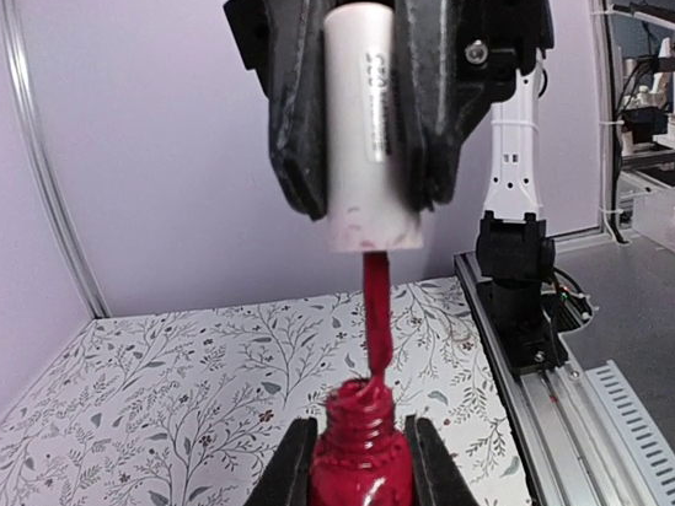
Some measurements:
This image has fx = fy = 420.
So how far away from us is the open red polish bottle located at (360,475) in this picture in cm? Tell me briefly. Close to 6cm.
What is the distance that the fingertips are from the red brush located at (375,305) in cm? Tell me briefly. Approximately 5cm.
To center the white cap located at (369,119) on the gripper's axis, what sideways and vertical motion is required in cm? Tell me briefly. Needs 0cm to the right and 7cm up to point at the white cap located at (369,119).
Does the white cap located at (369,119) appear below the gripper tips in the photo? No.
